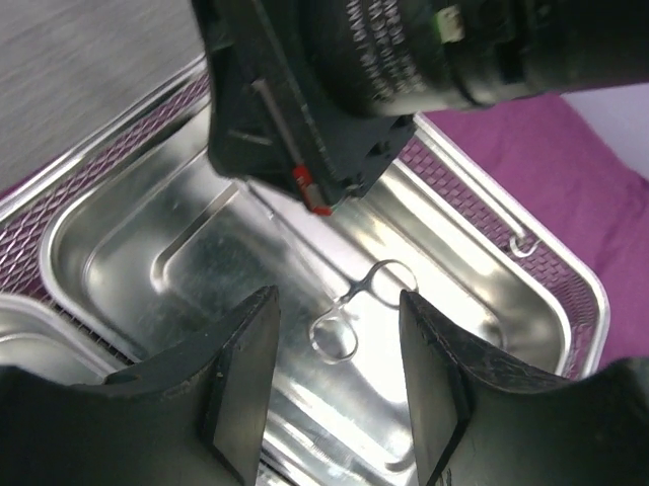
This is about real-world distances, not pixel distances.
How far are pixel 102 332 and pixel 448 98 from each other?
14.5 cm

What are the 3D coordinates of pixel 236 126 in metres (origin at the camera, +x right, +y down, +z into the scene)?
(-0.035, -0.048, 0.180)

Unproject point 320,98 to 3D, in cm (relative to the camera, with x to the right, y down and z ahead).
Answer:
(-0.1, -4.0, 12.1)

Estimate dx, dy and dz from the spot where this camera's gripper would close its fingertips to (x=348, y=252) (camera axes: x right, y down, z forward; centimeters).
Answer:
(1.0, -1.3, 11.3)

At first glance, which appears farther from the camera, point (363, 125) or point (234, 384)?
point (363, 125)

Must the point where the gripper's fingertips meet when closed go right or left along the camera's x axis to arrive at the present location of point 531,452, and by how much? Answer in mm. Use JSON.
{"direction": "right", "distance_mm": 20}

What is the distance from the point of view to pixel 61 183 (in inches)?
6.44

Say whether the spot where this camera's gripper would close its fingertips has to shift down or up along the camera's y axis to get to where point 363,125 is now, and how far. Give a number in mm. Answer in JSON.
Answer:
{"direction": "up", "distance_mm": 55}

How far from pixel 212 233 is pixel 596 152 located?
0.354 metres

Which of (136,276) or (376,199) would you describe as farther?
(376,199)

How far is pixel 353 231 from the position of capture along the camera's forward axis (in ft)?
0.878

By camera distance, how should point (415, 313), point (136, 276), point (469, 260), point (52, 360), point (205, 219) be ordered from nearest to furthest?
point (415, 313)
point (52, 360)
point (136, 276)
point (205, 219)
point (469, 260)

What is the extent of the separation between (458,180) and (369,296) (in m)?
0.084

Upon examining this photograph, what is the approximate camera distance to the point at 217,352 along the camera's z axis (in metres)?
0.089

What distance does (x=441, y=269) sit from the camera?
0.914 feet

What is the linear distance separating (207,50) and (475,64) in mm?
90

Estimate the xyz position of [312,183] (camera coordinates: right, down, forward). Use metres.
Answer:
(-0.003, -0.019, 0.137)

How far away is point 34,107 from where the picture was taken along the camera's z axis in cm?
23.3

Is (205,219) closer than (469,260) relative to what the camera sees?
Yes

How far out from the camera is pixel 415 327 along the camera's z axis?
0.112 m

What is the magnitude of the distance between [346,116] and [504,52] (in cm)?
5.1

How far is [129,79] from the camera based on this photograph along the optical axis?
0.839ft

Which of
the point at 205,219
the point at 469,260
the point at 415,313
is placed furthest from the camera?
the point at 469,260

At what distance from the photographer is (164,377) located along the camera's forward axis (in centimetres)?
7.4

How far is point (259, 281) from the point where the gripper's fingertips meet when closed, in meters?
0.099

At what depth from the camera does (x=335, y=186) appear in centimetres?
13.7

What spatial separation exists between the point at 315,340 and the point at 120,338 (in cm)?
10.4
